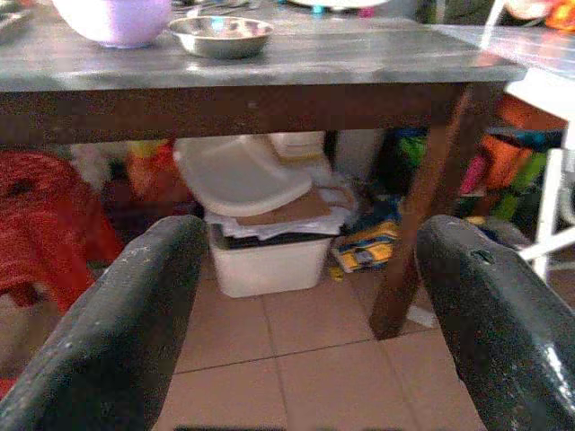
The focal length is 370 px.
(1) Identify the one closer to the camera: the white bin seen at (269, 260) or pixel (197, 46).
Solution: Pixel (197, 46)
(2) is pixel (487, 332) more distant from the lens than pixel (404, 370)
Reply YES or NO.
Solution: NO
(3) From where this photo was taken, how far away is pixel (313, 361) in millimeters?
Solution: 935 mm
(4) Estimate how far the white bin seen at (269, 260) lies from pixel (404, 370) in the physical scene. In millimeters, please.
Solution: 448 mm
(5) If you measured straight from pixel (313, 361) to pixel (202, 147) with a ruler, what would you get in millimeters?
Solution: 686 mm
